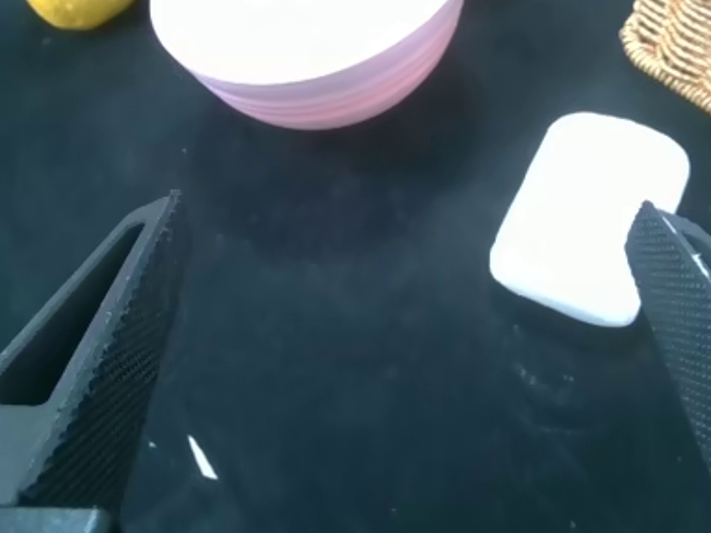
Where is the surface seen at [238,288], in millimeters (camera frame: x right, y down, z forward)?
(-54, 10, 282)

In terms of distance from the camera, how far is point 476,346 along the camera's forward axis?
247 mm

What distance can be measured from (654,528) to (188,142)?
0.909 feet

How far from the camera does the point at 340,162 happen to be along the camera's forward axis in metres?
0.300

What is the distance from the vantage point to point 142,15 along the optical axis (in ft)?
1.249

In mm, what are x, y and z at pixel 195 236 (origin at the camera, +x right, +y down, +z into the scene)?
(-79, -15, 301)

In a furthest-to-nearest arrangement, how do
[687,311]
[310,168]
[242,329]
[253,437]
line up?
[310,168], [242,329], [253,437], [687,311]

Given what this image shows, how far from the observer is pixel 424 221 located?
27.6 centimetres

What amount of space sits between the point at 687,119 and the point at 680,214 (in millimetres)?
50

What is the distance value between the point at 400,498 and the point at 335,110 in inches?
6.28

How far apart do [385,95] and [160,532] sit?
7.96 inches

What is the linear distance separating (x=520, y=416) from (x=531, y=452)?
13 millimetres

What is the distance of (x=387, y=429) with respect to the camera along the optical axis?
0.241 meters

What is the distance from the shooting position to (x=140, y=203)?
1.041 ft

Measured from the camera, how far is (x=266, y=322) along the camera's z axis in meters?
0.272

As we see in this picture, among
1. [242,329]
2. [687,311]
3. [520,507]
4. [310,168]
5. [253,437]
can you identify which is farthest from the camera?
[310,168]

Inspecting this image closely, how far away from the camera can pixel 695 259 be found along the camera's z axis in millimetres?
102

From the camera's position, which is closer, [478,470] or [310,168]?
[478,470]

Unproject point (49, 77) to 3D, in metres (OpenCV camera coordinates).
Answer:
(-0.192, -0.118, 0.374)

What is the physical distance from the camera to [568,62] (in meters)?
0.295

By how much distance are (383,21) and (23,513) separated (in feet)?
0.970

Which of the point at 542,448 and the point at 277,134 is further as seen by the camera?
the point at 277,134
